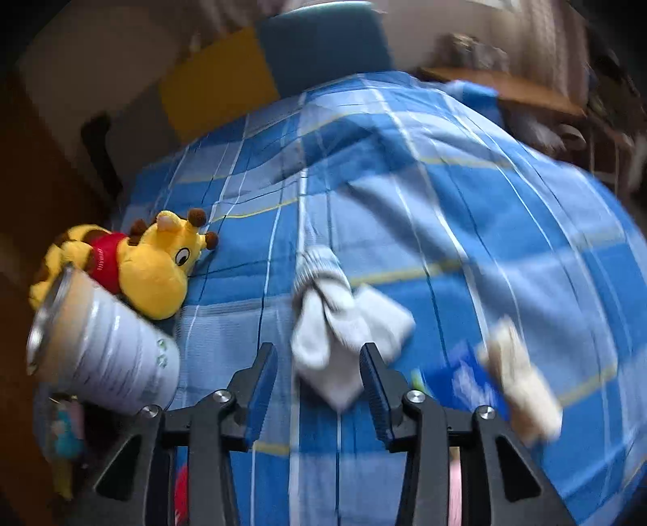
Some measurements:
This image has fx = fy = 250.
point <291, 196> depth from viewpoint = 353 mm
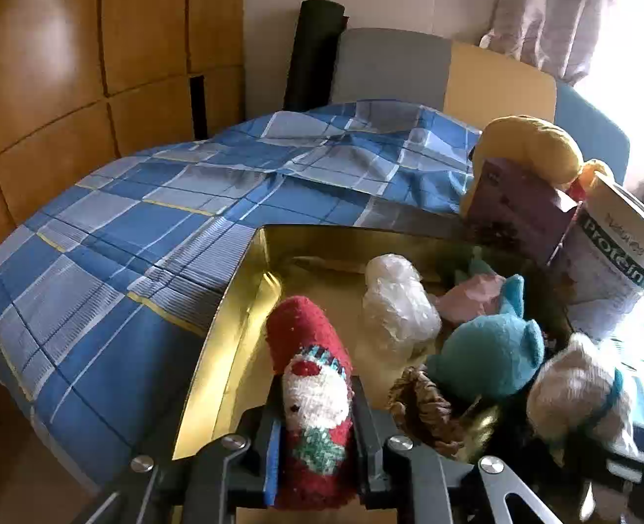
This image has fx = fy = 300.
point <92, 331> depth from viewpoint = 218 mm
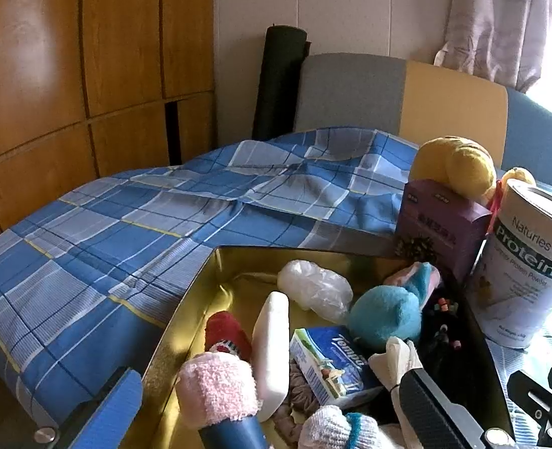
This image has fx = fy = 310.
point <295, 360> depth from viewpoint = 226 mm
